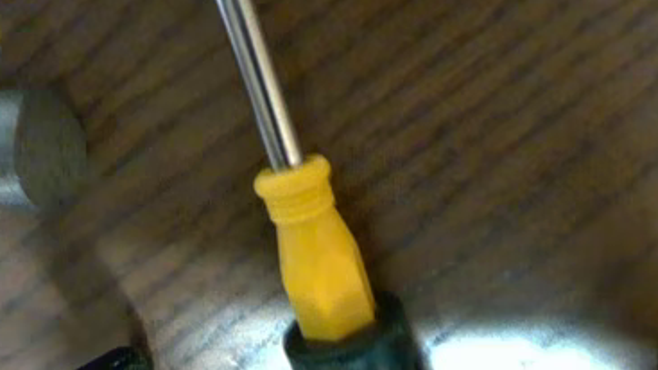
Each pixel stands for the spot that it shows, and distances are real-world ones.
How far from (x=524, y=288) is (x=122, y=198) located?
0.209ft

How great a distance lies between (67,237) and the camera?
9.5cm

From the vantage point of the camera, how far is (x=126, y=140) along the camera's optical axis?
8.9cm

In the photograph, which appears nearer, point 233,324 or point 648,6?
point 648,6

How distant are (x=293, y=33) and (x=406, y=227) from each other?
33 mm

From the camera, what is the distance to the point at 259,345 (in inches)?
3.84

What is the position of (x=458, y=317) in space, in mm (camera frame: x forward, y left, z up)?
(92, -21, -21)

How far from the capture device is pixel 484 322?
0.09m

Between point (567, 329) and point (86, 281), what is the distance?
0.08 metres

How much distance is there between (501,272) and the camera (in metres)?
0.09

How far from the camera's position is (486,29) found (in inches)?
3.11

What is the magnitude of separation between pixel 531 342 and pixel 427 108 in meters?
0.04

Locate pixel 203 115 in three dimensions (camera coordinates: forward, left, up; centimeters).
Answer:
(8.7, 1.8, 1.0)

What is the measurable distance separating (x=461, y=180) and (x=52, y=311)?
69mm

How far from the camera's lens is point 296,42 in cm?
8.2

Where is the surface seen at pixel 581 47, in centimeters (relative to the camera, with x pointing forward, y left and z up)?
(7.8, -3.6, 1.9)

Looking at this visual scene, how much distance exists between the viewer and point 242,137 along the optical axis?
0.287 ft

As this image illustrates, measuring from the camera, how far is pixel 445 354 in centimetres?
9.4

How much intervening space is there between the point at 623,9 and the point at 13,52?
8.6 centimetres
